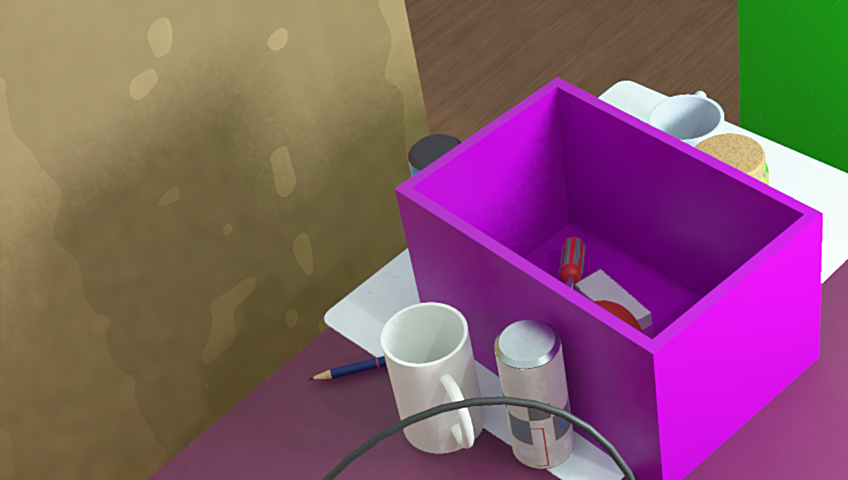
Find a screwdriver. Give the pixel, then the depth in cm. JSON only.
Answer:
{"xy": [572, 261], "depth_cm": 136.7}

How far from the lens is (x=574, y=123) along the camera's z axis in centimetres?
135.9

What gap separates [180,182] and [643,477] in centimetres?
70.3

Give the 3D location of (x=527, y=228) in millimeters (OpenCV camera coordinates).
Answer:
(100, -11, 1413)

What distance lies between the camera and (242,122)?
1712mm

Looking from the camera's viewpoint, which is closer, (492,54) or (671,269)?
(671,269)

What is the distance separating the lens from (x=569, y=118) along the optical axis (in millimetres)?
1361

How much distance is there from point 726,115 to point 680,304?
150.3cm

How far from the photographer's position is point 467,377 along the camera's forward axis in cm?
123.1

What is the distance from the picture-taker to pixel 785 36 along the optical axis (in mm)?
1742

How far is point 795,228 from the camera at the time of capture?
3.815 feet

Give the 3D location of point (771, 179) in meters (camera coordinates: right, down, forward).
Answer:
(0.346, -0.060, 1.462)

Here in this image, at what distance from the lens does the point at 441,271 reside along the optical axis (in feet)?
4.251

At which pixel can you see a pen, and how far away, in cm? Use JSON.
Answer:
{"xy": [352, 368], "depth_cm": 135.0}

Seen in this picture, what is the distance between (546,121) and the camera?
1.359 meters

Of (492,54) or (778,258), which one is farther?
(492,54)

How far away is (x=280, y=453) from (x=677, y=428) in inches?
14.04

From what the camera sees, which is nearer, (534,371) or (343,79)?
(534,371)

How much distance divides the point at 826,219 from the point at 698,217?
0.618ft
